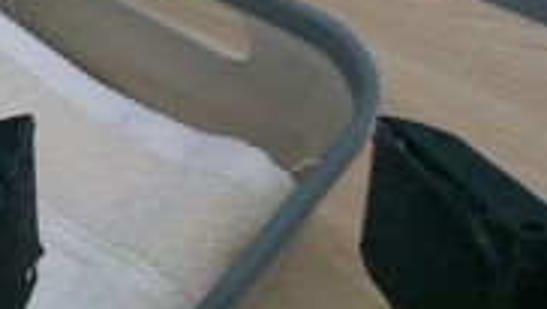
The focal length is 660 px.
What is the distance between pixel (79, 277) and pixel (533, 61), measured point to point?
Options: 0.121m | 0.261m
0.261m

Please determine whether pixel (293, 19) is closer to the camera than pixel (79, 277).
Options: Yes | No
No

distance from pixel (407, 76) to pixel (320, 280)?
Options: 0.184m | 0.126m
0.126m

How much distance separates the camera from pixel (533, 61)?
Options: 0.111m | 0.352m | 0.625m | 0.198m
0.352m

